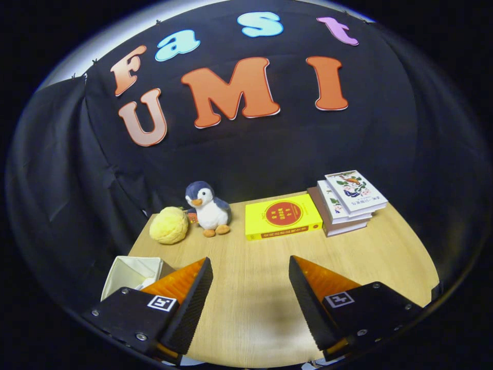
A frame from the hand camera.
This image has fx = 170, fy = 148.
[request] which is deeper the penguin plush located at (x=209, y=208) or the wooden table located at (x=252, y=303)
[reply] the penguin plush
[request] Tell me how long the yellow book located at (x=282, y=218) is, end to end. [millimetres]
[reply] 258 millimetres
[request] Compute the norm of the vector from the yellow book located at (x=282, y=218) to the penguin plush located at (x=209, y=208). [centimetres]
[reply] 25.7 centimetres
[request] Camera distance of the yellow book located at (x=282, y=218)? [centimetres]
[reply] 55.4 centimetres
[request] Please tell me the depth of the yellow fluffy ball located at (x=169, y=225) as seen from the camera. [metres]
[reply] 0.559 metres
